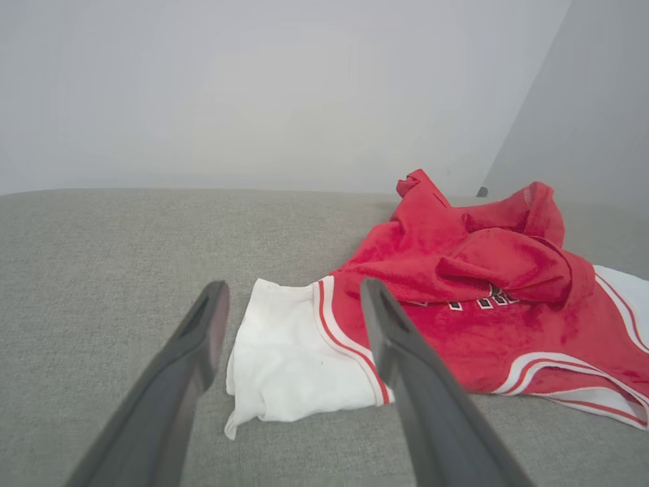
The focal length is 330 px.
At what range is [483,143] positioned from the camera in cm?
72.0

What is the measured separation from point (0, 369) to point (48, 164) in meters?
0.434

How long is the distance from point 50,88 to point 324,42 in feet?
1.369

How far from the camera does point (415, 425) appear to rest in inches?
2.61

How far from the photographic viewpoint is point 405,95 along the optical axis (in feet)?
1.951

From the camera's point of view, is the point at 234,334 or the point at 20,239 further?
the point at 20,239

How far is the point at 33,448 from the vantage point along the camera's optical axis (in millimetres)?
174

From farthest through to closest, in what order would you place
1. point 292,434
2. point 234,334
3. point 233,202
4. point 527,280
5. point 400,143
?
point 400,143, point 233,202, point 527,280, point 234,334, point 292,434

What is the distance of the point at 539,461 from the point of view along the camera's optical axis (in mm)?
222

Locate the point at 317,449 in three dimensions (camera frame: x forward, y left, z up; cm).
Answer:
(20.7, 0.4, -12.9)

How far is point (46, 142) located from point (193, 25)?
0.984ft

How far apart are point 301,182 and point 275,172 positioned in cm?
5.8

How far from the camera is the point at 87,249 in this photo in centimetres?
29.6

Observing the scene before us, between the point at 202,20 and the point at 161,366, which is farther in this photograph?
the point at 202,20

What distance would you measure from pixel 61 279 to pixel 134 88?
1.110 ft

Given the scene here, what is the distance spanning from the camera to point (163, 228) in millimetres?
333

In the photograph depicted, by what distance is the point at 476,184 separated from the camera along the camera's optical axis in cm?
80.2

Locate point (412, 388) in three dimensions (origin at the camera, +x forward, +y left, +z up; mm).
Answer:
(70, -18, -30)

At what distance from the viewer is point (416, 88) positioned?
0.593 meters

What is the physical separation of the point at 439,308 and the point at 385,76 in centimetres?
44.0

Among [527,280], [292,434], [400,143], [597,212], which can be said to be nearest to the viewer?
[292,434]

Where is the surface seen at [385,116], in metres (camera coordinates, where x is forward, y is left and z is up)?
(0.614, -0.114, 0.238)

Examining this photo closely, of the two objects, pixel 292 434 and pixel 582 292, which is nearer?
pixel 292 434
